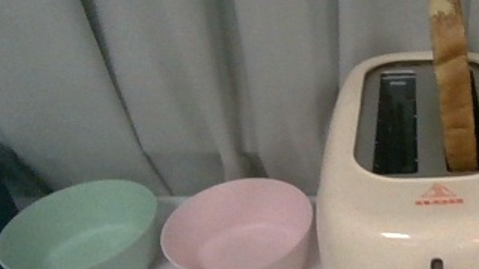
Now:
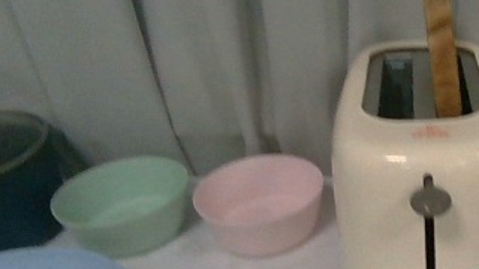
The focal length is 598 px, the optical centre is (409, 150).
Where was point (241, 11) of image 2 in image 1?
[211, 18]
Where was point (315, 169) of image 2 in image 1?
[301, 195]
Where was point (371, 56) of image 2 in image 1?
[367, 73]
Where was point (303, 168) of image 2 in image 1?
[288, 193]
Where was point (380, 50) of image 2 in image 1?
[377, 64]
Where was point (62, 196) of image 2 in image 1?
[9, 236]
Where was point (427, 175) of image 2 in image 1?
[435, 258]
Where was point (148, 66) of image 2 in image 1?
[106, 79]
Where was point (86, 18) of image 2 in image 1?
[26, 26]
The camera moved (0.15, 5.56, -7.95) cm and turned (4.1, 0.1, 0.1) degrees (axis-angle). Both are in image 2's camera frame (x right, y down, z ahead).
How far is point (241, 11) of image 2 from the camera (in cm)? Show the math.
Match in image 1: (211, 18)
Lens distortion: small
Without the rotation = (211, 18) rotated by (-4.1, -0.1, -0.1) degrees = (212, 63)
Disparity in y = 63 - 11 = 52 px
Pixels from centre = 63 - 150 = -87 px
Depth = (focal length * move down - pixels from centre * move ahead) / disparity = (598 * 5.56 - (-87) * (-7.95)) / 52 = (3324.88 - 691.65) / 52 = 2633.23 / 52 = 50.6 cm
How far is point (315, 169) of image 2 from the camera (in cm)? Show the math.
Match in image 1: (301, 195)
Lens distortion: small
Without the rotation = (301, 195) rotated by (-4.1, -0.1, -0.1) degrees = (299, 239)
Disparity in y = 239 - 169 = 70 px
Pixels from centre = 239 - 150 = 89 px
Depth = (focal length * move down - pixels from centre * move ahead) / disparity = (598 * 5.56 - 89 * (-7.95)) / 70 = (3324.88 - (-707.55)) / 70 = 4032.43 / 70 = 57.6 cm
